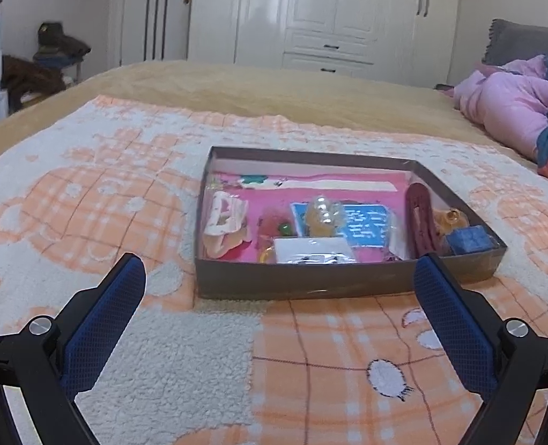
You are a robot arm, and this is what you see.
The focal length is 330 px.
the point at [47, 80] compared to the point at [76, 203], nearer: point at [76, 203]
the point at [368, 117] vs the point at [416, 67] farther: point at [416, 67]
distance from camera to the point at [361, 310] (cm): 25.6
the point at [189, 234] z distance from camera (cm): 31.6
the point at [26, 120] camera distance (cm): 51.6
